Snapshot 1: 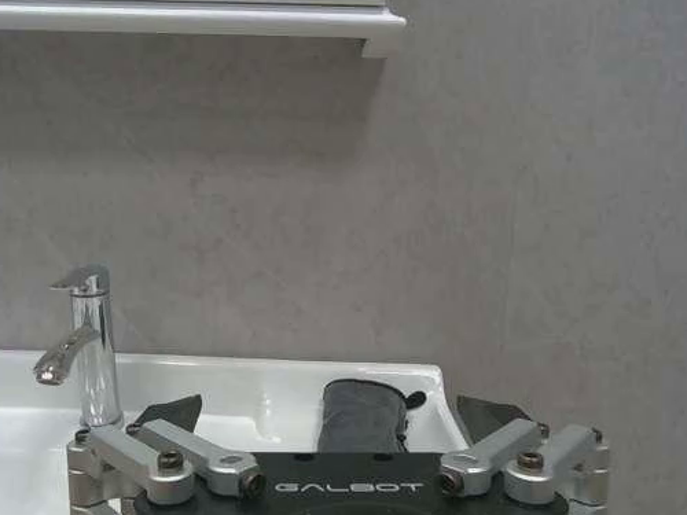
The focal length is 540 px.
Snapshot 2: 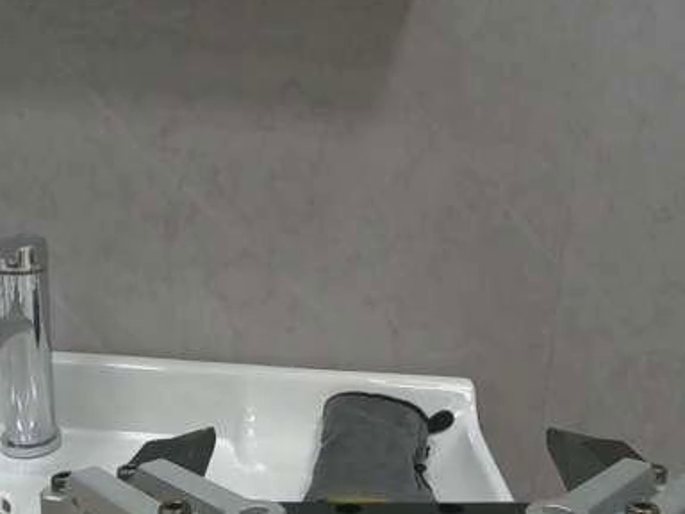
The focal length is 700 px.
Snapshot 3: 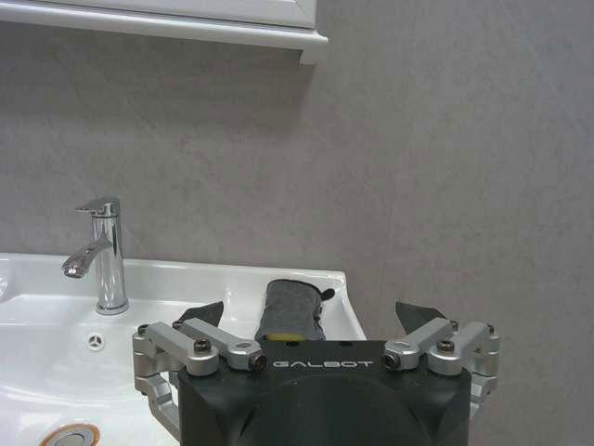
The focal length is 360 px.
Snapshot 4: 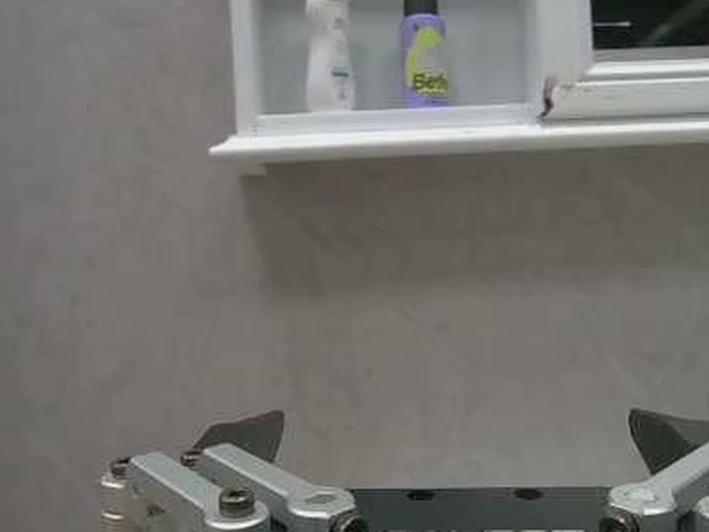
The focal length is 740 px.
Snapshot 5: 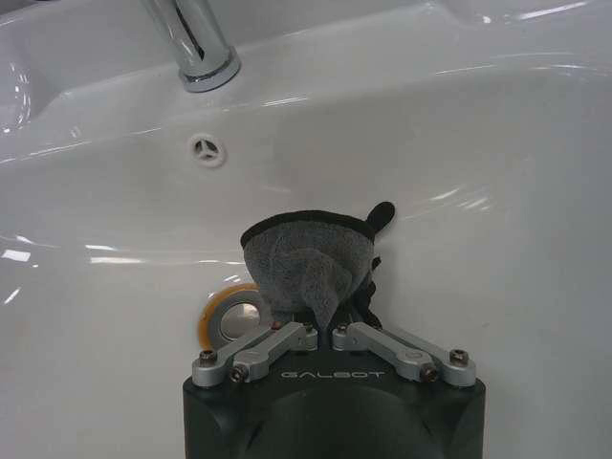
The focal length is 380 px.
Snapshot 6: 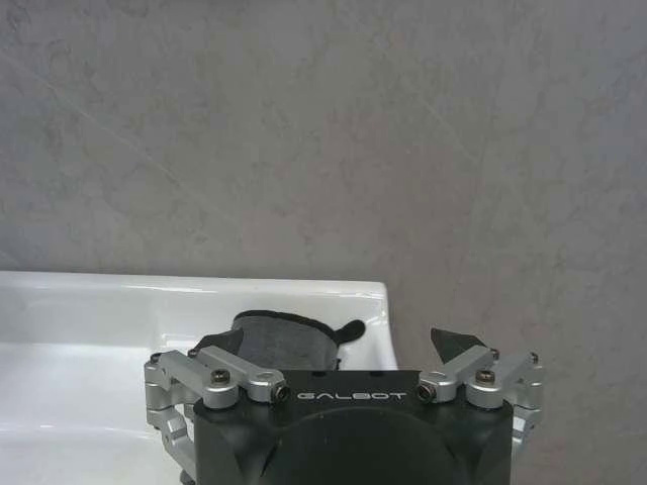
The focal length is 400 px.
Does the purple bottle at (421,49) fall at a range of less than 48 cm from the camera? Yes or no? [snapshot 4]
yes
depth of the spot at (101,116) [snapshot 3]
61.3 cm
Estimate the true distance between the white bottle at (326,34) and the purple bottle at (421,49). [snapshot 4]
2.9 cm
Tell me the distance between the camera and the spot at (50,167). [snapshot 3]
62.6 cm
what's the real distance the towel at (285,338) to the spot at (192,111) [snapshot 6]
20.5 cm
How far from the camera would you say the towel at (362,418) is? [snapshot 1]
55.7 cm
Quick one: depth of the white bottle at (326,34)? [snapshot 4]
22.7 cm
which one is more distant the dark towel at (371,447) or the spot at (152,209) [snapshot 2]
the spot at (152,209)
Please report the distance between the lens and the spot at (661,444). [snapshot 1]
72.6 cm
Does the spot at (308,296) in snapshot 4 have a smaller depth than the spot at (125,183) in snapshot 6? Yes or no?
yes
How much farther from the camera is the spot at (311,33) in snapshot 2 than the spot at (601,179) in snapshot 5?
43.5 cm
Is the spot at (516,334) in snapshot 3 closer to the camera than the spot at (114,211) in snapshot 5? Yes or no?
no
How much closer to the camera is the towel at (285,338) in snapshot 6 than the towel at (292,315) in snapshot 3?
21.9 cm
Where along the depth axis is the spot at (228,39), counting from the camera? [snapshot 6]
30.9 cm
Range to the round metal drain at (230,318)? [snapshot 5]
30.3 cm
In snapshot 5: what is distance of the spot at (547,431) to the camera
19.4 cm
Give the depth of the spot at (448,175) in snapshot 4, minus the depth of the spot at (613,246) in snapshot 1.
-43.7 cm
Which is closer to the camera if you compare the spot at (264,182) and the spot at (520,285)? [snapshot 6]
the spot at (264,182)
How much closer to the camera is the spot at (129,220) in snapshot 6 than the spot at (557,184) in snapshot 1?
29.6 cm
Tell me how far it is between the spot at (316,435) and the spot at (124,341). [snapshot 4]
7.1 cm
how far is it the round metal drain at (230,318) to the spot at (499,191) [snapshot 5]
22.0 cm
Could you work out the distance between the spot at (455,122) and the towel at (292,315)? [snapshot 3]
45.1 cm
